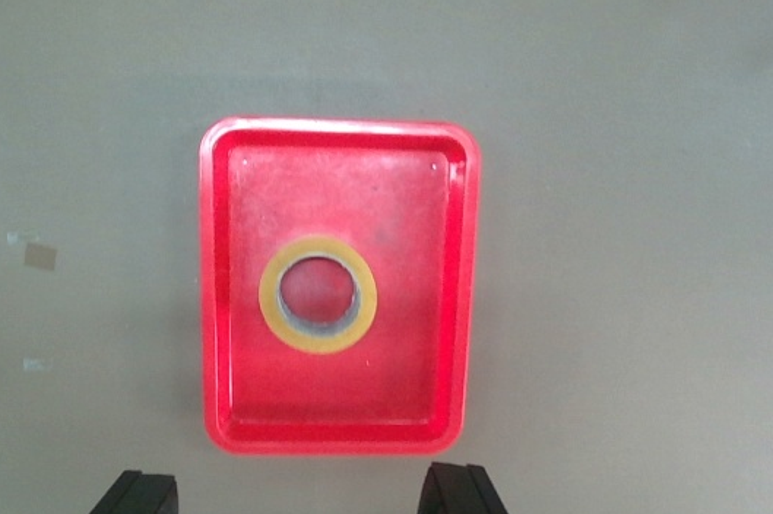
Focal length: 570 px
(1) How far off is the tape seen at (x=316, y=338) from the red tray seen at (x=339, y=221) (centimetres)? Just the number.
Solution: 12.0
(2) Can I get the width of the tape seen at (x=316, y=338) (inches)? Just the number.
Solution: 4.3
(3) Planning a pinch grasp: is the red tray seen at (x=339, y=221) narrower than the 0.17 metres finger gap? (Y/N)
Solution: N
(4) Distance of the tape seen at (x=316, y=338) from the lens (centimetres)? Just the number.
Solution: 54.3
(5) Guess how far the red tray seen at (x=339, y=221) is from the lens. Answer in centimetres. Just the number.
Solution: 56.7
